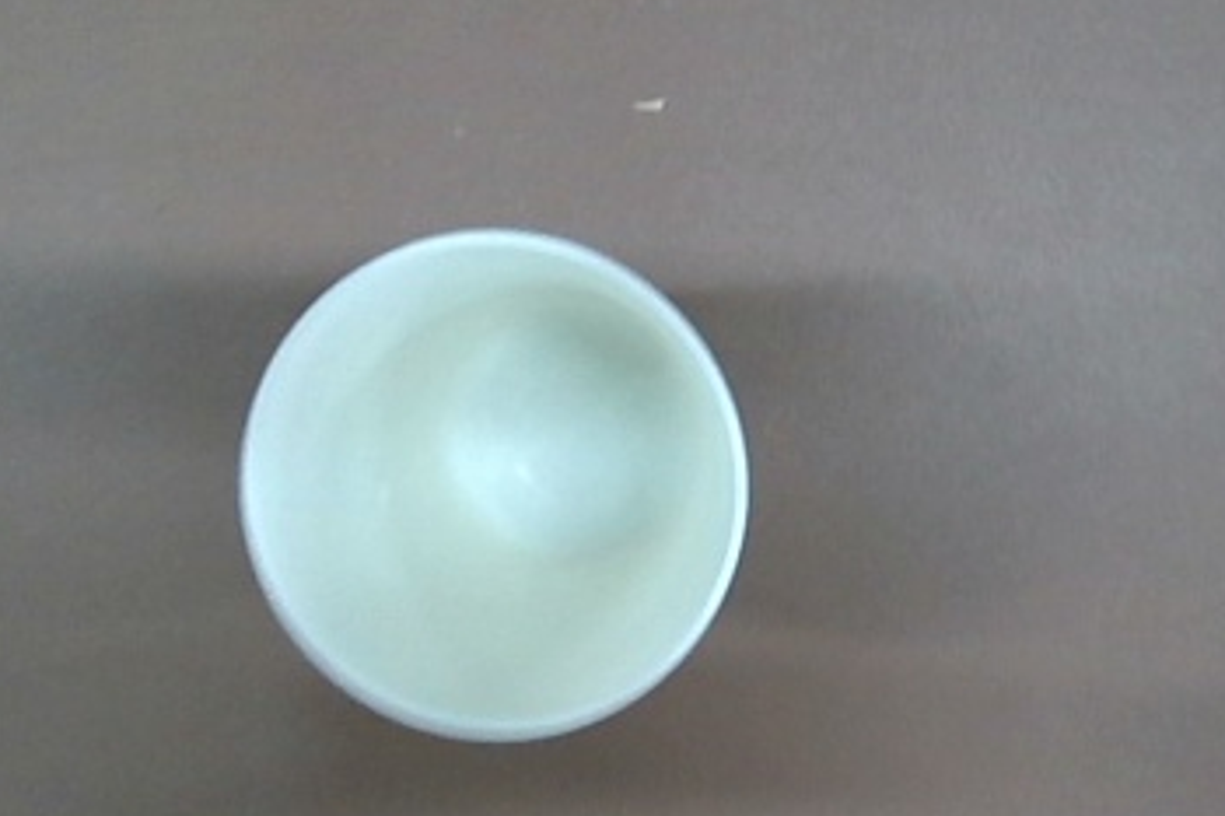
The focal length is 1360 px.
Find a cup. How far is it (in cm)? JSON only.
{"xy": [495, 446], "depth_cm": 28.1}
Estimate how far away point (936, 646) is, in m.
0.285
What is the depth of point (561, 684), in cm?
21.6
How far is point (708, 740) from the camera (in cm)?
28.8
